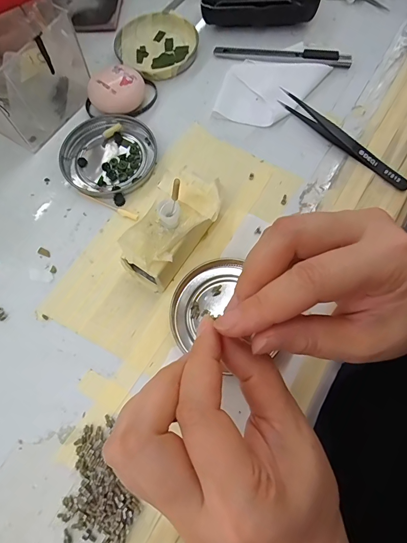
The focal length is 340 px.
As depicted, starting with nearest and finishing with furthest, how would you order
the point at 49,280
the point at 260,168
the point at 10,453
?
the point at 10,453
the point at 49,280
the point at 260,168

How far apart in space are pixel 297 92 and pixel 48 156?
8.82 inches

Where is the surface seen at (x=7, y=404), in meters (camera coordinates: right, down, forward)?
(-0.131, 0.089, 0.228)

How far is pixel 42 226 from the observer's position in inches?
10.70

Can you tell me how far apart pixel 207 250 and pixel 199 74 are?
180 millimetres

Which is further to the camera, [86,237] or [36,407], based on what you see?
[86,237]

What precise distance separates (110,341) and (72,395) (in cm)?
4.2

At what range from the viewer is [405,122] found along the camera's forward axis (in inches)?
11.16

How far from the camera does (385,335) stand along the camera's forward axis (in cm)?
16.0

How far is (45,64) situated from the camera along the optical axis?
260 millimetres

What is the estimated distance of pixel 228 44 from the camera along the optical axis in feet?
1.085

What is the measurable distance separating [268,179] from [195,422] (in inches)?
8.22

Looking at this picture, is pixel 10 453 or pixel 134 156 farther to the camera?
pixel 134 156

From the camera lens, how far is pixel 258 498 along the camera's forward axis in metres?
0.122

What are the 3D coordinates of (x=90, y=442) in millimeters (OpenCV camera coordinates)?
(-71, 108, 214)

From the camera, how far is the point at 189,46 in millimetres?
330

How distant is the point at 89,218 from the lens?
0.894 feet

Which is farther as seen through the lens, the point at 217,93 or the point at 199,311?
the point at 217,93

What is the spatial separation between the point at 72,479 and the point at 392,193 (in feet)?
1.000

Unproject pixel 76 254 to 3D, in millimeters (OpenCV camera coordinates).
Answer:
(-97, -13, 262)

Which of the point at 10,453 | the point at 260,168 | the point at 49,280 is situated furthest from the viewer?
the point at 260,168

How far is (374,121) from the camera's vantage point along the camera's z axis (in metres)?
0.292

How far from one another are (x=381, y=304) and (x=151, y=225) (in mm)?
147
